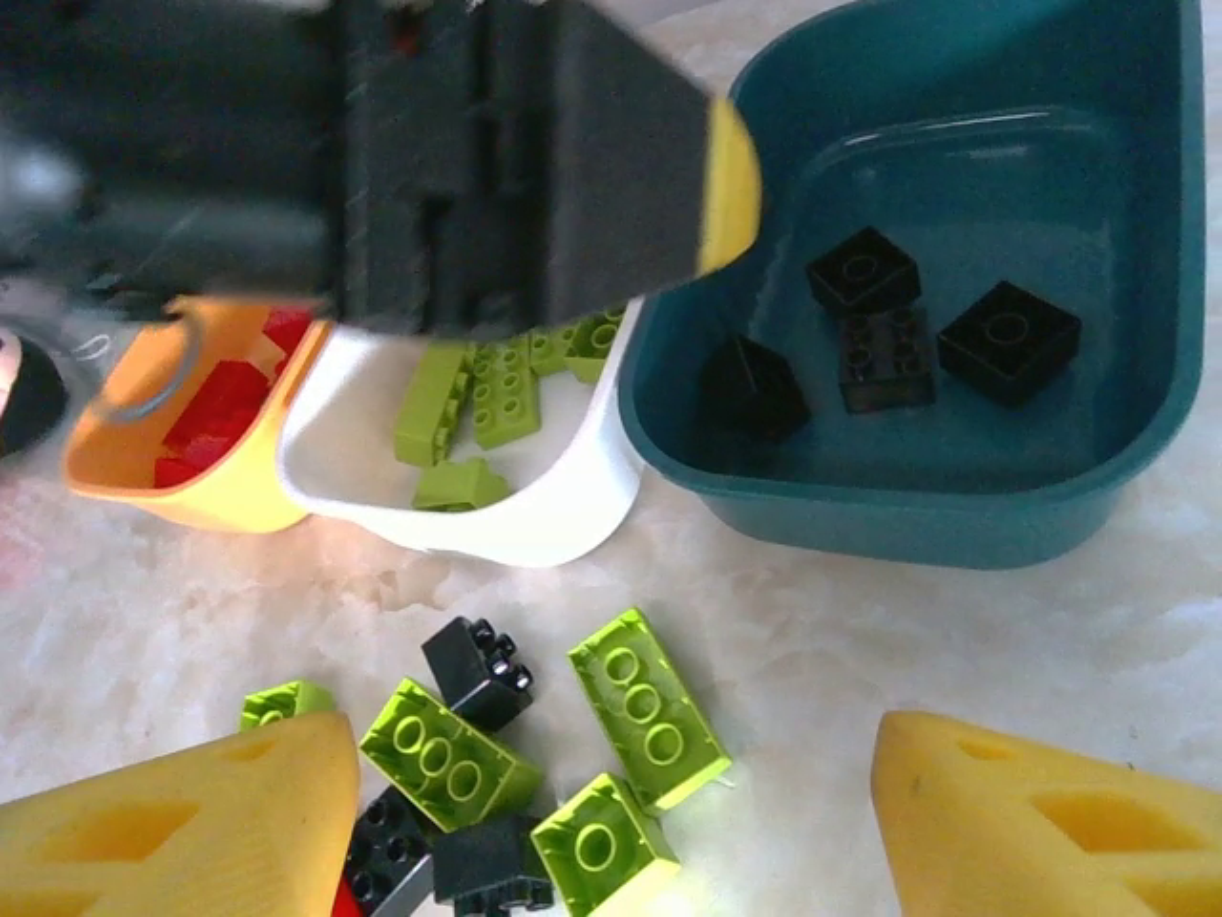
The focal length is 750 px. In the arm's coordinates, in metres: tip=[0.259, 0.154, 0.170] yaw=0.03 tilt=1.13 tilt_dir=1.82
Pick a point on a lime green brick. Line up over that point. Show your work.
Lime green brick: at (659, 734)
Going straight down, the gripper lands at: (848, 891)
Offset right in the image ≈ -0.051 m
Offset up in the image ≈ 0.048 m
Image right, in the arm's axes = (cos(yaw), sin(yaw)) = (cos(0.03), sin(0.03)) = (1.000, 0.030)
Image up, in the arm's axes = (-sin(yaw), cos(yaw)) = (-0.030, 1.000)
Move = offset right × image right + offset up × image up = -0.051 × (1.000, 0.030) + 0.048 × (-0.030, 1.000) = (-0.052, 0.046) m
Target = tip + move = (0.259, 0.154) + (-0.052, 0.046) = (0.207, 0.200) m
Length of the move = √((-0.052)² + 0.046²) = 0.069 m
Already lined up (within 0.02 m)? 0.069 ≥ 0.02, so no
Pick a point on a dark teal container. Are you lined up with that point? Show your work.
Dark teal container: at (1016, 138)
Going straight down, the gripper lands at: (848, 891)
Offset right in the image ≈ 0.126 m
Offset up in the image ≈ 0.278 m
Image right, in the arm's axes = (cos(yaw), sin(yaw)) = (cos(0.03), sin(0.03)) = (1.000, 0.030)
Image up, in the arm's axes = (-sin(yaw), cos(yaw)) = (-0.030, 1.000)
Move = offset right × image right + offset up × image up = 0.126 × (1.000, 0.030) + 0.278 × (-0.030, 1.000) = (0.118, 0.282) m
Target = tip + move = (0.259, 0.154) + (0.118, 0.282) = (0.377, 0.436) m
Length of the move = √(0.118² + 0.282²) = 0.306 m
Lined up (within 0.02 m)? 0.306 ≥ 0.02, so no
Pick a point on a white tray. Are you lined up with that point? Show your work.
White tray: at (575, 472)
Going straight down, the gripper lands at: (848, 891)
Offset right in the image ≈ -0.058 m
Offset up in the image ≈ 0.123 m
Image right, in the arm's axes = (cos(yaw), sin(yaw)) = (cos(0.03), sin(0.03)) = (1.000, 0.030)
Image up, in the arm's axes = (-sin(yaw), cos(yaw)) = (-0.030, 1.000)
Move = offset right × image right + offset up × image up = -0.058 × (1.000, 0.030) + 0.123 × (-0.030, 1.000) = (-0.062, 0.121) m
Target = tip + move = (0.259, 0.154) + (-0.062, 0.121) = (0.197, 0.275) m
Length of the move = √((-0.062)² + 0.121²) = 0.136 m
Lined up (within 0.02 m)? 0.136 ≥ 0.02, so no
